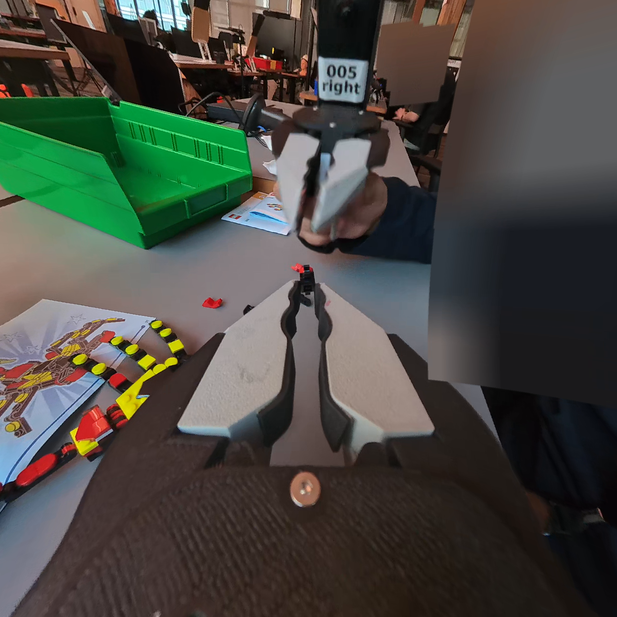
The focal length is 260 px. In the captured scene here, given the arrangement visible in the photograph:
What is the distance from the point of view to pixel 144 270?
27.8cm

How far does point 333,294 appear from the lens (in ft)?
0.389

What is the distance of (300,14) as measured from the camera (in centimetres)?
487.0

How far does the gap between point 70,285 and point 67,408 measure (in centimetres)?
14.4

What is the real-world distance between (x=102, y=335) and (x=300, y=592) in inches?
9.46

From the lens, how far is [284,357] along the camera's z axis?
8.4 cm

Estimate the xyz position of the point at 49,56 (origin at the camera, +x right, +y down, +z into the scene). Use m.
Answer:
(-1.343, -1.308, 1.341)

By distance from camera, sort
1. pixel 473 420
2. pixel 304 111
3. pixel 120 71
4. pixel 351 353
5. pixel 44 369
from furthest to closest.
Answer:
pixel 120 71, pixel 304 111, pixel 44 369, pixel 351 353, pixel 473 420

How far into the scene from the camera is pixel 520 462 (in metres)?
0.252

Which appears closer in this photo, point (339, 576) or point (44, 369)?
point (339, 576)

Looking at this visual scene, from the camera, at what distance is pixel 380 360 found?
0.083 m

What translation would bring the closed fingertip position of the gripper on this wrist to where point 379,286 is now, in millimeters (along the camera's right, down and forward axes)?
(86, -12, 160)

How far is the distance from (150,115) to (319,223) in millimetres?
456

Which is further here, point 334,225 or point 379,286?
point 379,286

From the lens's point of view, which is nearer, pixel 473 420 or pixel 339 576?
pixel 339 576

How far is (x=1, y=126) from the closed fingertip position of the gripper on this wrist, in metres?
0.373

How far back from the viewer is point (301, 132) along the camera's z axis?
0.204 metres

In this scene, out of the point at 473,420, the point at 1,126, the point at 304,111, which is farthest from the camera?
the point at 1,126

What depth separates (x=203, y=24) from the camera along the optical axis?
7.978ft

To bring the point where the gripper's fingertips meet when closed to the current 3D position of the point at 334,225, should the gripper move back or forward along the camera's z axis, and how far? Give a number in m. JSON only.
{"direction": "forward", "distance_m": 0.043}

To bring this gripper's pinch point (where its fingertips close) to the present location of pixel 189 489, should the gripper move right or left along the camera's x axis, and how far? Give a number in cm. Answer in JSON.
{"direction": "left", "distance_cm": 2.3}

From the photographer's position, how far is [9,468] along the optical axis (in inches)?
5.31

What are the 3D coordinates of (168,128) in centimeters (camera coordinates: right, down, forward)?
(-22.5, -28.9, 41.6)

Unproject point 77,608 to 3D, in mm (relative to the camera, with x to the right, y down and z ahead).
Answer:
(-33, 43, 37)

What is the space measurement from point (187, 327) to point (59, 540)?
141 millimetres

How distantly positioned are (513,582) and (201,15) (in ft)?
12.152

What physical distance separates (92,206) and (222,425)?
1.133 ft
